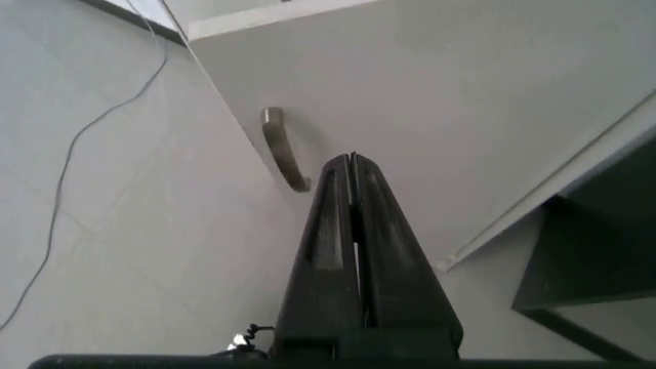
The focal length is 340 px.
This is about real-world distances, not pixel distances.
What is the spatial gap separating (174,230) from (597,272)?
1069 mm

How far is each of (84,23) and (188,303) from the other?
4.513ft

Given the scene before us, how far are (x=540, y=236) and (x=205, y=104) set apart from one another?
3.795 ft

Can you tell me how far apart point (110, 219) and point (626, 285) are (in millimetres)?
1313

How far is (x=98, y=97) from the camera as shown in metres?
1.34

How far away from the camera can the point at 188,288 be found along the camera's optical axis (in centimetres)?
100.4

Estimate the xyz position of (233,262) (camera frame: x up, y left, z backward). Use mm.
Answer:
(-241, 278, -1018)

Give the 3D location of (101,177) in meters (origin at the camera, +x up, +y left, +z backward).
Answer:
(0.018, 0.791, -1.193)

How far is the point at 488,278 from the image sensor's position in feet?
2.94

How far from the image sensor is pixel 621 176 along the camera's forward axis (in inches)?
24.82

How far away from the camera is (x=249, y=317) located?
951 millimetres

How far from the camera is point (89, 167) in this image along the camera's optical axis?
1216mm

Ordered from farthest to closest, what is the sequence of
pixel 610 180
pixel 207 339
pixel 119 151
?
pixel 119 151 → pixel 207 339 → pixel 610 180

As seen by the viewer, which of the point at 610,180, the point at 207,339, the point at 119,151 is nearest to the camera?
the point at 610,180

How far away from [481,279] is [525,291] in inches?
4.44

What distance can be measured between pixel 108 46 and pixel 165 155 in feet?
2.14

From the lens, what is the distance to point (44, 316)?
1.03 meters

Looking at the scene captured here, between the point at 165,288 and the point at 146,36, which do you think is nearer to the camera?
the point at 165,288

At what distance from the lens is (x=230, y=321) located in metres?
0.95

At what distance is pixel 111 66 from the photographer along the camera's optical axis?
139.4 centimetres

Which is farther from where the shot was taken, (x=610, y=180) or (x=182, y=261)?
(x=182, y=261)

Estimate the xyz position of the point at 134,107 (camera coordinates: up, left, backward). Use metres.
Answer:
(0.291, 0.731, -1.293)

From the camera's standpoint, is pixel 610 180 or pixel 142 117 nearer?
pixel 610 180
